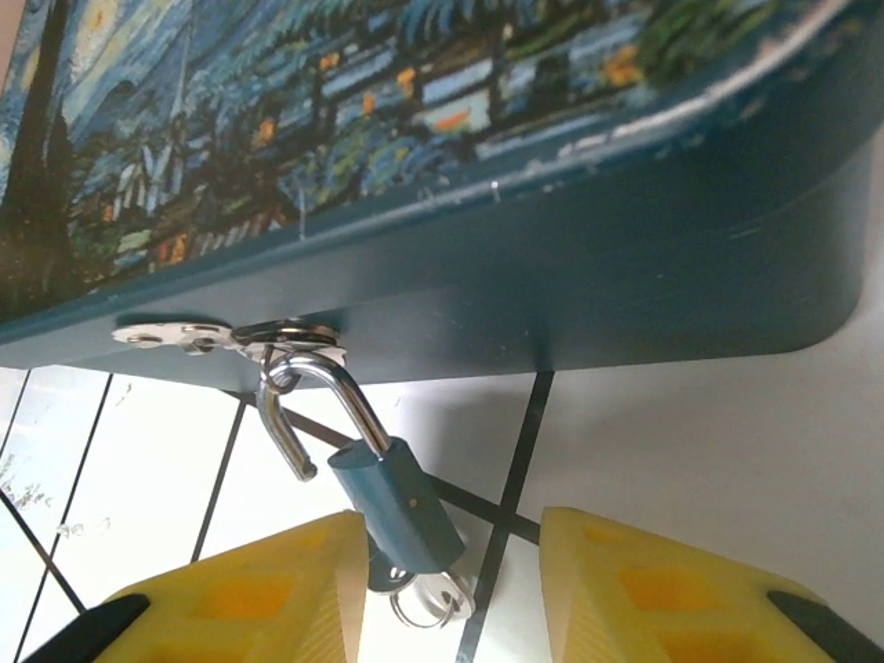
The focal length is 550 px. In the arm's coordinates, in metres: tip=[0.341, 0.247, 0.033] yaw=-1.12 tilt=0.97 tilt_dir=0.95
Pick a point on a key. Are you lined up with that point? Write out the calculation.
Key: at (415, 594)
Going straight down, the gripper lands at: (515, 537)
Gap right in the picture ≈ -0.026 m
Gap up in the picture ≈ -0.012 m
Picture right, in the arm's axes = (cos(yaw), sin(yaw)) = (cos(-1.12), sin(-1.12)) = (0.436, -0.900)
Picture up, in the arm's axes = (-sin(yaw), cos(yaw)) = (0.900, 0.436)
Move = gap right · picture right + gap up · picture up = -0.026 · (0.436, -0.900) + (-0.012) · (0.900, 0.436) = (-0.022, 0.018) m
Target = tip + move = (0.341, 0.247) + (-0.022, 0.018) = (0.319, 0.265) m
Length of the move = √((-0.022)² + 0.018²) = 0.028 m
Lined up (within 0.02 m)? 0.028 ≥ 0.02, so no
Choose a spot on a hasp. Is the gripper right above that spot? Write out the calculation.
Hasp: at (228, 333)
Going straight down, the gripper lands at: (515, 537)
Gap right in the picture ≈ -0.011 m
Gap up in the picture ≈ 0.028 m
Picture right, in the arm's axes = (cos(yaw), sin(yaw)) = (cos(-1.12), sin(-1.12)) = (0.436, -0.900)
Picture up, in the arm's axes = (-sin(yaw), cos(yaw)) = (0.900, 0.436)
Move = gap right · picture right + gap up · picture up = -0.011 · (0.436, -0.900) + 0.028 · (0.900, 0.436) = (0.020, 0.022) m
Target = tip + move = (0.341, 0.247) + (0.020, 0.022) = (0.361, 0.269) m
Length of the move = √(0.020² + 0.022²) = 0.030 m
Lined up (within 0.02 m)? 0.030 ≥ 0.02, so no
